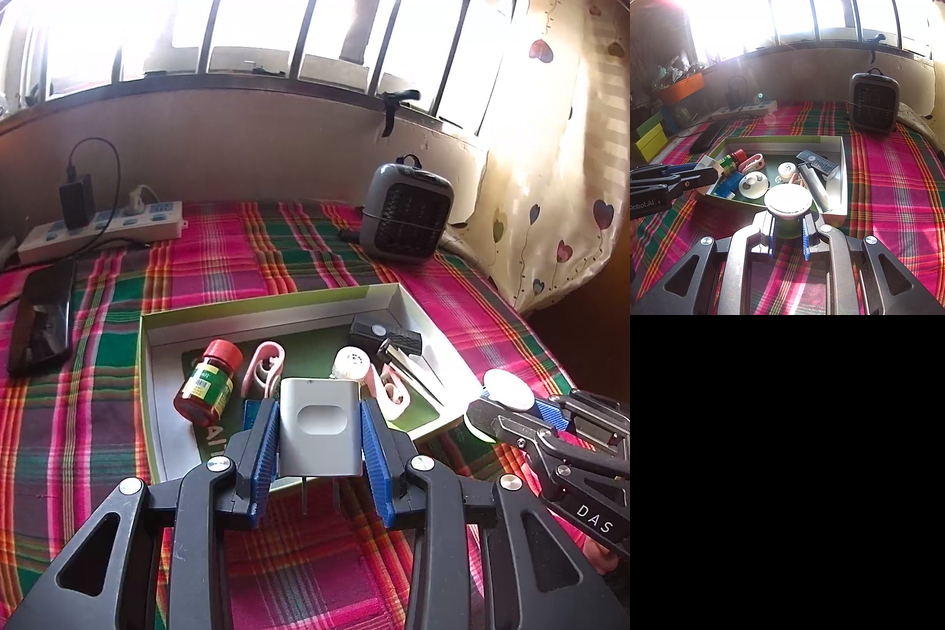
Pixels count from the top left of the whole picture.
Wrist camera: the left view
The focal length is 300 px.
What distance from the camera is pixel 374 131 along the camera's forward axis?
1.445 ft

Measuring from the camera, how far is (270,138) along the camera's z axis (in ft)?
1.33

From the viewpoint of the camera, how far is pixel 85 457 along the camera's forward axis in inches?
5.48

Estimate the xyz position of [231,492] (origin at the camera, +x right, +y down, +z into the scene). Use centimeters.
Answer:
(-2.4, 5.0, 7.2)

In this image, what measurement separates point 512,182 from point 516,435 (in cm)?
55.5

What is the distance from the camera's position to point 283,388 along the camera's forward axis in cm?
11.4

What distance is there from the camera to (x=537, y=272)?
47.9 cm

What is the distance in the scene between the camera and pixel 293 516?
149 mm

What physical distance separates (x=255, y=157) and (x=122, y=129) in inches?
8.60

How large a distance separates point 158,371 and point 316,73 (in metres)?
0.48

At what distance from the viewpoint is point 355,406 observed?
0.11 m

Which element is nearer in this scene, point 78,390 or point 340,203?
point 78,390

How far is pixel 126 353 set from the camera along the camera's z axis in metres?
0.21

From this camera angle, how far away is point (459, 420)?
19.9cm

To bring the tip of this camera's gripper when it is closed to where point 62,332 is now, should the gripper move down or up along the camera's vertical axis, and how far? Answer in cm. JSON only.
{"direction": "up", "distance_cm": 2.9}

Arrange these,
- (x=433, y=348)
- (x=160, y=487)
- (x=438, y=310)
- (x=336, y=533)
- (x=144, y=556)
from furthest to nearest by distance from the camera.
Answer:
(x=438, y=310) > (x=433, y=348) > (x=336, y=533) > (x=160, y=487) > (x=144, y=556)

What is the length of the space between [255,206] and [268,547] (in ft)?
1.47

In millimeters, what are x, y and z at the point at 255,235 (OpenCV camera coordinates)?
(-79, -108, 386)

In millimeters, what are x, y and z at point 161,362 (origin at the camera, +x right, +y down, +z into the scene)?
(-119, 36, 209)

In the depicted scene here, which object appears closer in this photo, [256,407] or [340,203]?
[256,407]

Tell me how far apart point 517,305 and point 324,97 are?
1.724 ft

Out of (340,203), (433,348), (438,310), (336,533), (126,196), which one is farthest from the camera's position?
(340,203)

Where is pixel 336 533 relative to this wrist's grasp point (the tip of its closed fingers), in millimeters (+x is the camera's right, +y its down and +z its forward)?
(13, 90, 16)

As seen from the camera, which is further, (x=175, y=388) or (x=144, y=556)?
(x=175, y=388)

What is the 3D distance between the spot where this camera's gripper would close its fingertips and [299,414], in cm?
2.3

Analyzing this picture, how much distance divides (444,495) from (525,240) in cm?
60.5

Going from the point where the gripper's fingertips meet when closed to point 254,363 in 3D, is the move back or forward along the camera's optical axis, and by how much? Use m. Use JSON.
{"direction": "forward", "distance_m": 0.079}
